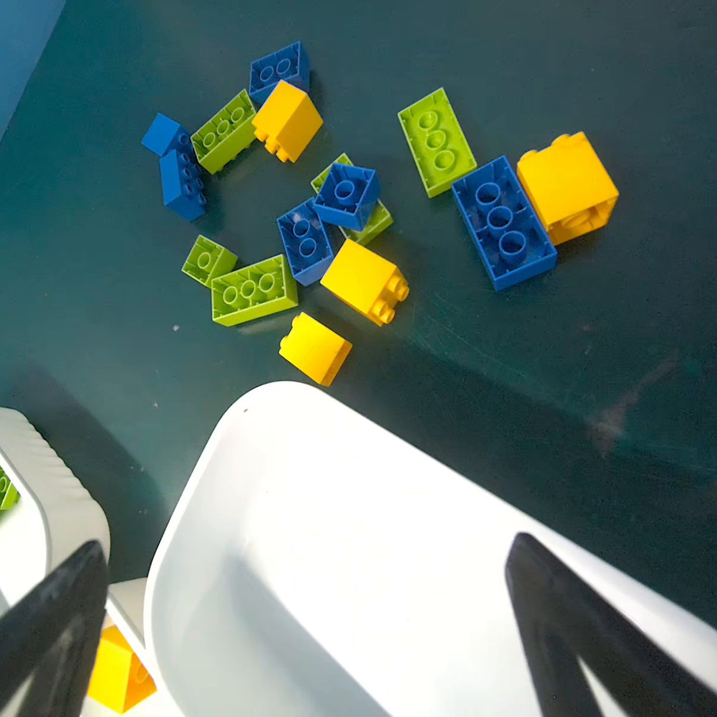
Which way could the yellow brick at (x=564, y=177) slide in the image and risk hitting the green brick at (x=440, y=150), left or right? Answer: left
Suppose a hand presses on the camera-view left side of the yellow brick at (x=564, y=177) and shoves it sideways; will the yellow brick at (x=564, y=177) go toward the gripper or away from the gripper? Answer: away from the gripper
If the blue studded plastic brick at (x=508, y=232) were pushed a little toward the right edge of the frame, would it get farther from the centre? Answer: yes
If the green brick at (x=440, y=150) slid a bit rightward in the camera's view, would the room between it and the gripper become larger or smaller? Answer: larger
